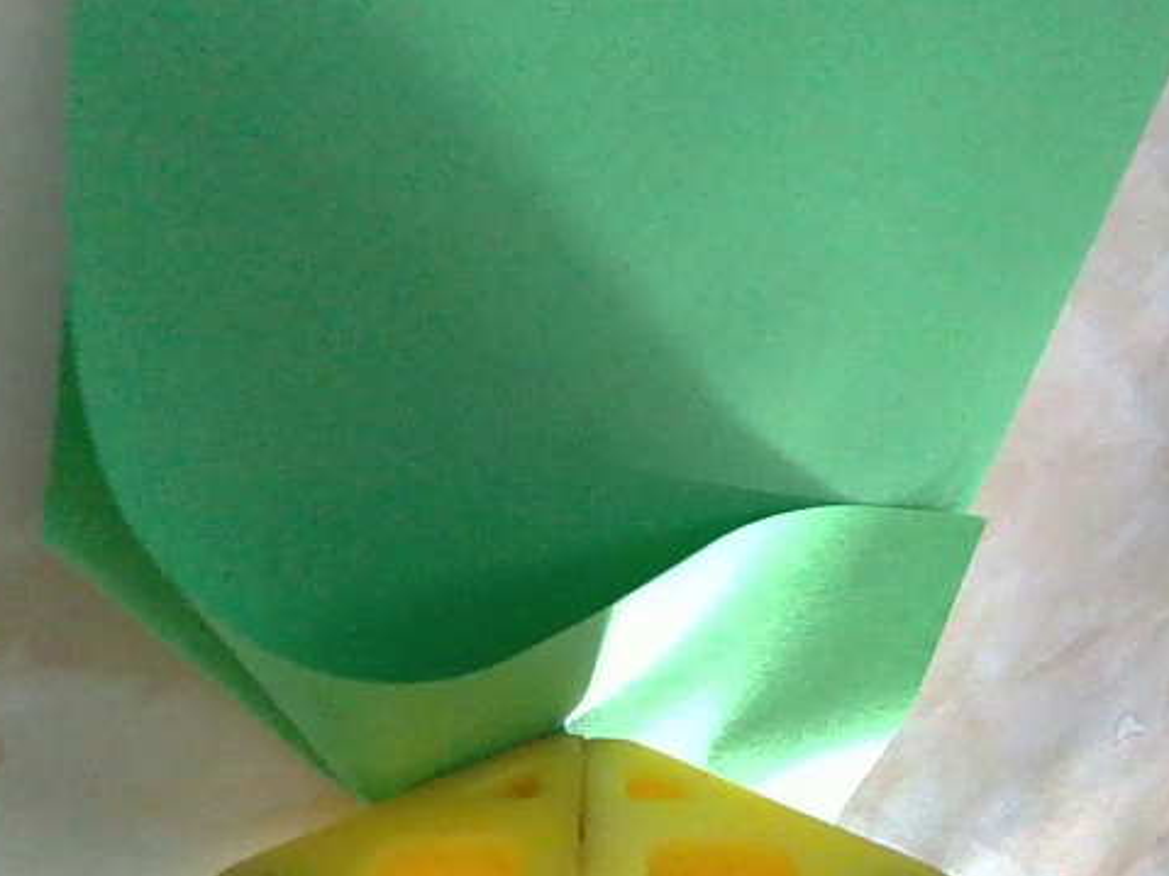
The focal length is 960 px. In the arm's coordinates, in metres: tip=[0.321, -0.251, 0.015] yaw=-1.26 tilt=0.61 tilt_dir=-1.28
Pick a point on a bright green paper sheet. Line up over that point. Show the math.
Bright green paper sheet: at (591, 208)
Where the gripper would land: (575, 777)
Offset right in the picture ≈ 0.001 m
Offset up in the picture ≈ 0.056 m
Picture right, in the arm's axes = (cos(yaw), sin(yaw)) = (cos(-1.26), sin(-1.26)) = (0.306, -0.952)
Picture up, in the arm's axes = (-sin(yaw), cos(yaw)) = (0.952, 0.306)
Move = offset right * picture right + offset up * picture up = 0.001 * (0.306, -0.952) + 0.056 * (0.952, 0.306) = (0.054, 0.016) m
Goal = tip + move = (0.321, -0.251) + (0.054, 0.016) = (0.375, -0.235) m
Distance to move = sqrt(0.054^2 + 0.016^2) = 0.056 m
Lined up before the move (within 0.02 m)? 0.056 >= 0.02, so no
